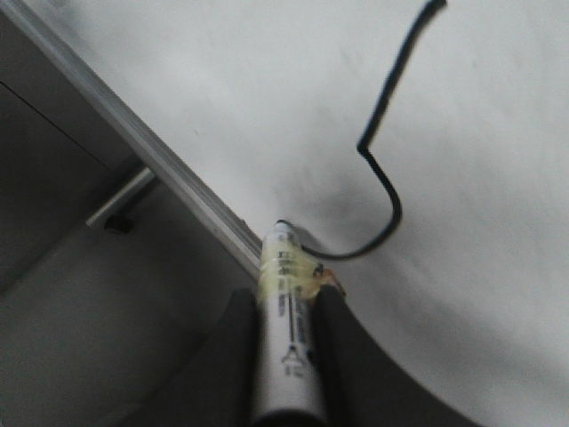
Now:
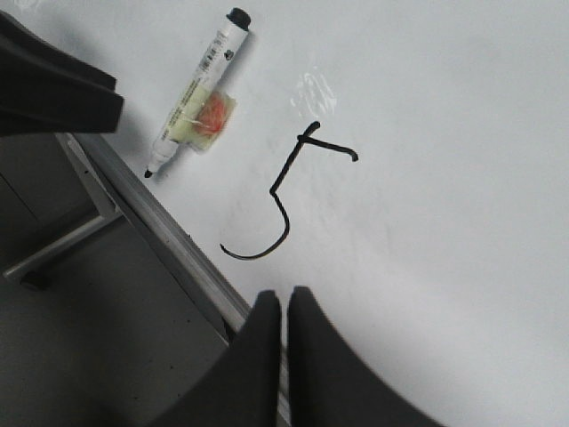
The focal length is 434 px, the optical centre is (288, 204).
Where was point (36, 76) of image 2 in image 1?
out of view
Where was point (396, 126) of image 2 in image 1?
out of view
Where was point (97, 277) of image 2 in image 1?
[174, 215]
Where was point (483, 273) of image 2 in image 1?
out of view
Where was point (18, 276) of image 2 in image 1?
[100, 222]
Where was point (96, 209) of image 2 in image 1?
hidden
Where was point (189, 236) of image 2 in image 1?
[244, 222]
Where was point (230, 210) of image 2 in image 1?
[295, 182]
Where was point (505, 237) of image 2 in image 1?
out of view
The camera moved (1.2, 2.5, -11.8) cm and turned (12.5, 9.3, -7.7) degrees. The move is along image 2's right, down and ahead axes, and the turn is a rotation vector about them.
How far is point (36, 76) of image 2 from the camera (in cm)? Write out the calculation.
Match in image 1: out of view, so can't triangulate
Depth: about 21.4 cm
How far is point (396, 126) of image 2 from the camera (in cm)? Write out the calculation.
Match in image 1: out of view, so can't triangulate
Depth: about 23.6 cm
